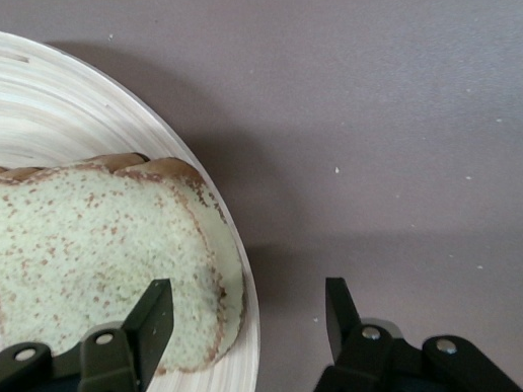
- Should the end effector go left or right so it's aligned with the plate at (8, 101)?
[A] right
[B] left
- [B]
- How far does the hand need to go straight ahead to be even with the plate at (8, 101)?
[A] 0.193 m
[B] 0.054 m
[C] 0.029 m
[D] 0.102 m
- [B]
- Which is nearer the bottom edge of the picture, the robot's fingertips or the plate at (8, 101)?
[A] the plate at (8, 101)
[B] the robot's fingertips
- [B]
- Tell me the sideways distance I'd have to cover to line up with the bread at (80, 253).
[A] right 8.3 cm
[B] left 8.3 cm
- [B]
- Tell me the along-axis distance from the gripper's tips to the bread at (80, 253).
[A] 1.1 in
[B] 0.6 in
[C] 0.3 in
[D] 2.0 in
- [A]
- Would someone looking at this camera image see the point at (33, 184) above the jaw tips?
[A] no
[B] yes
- [B]
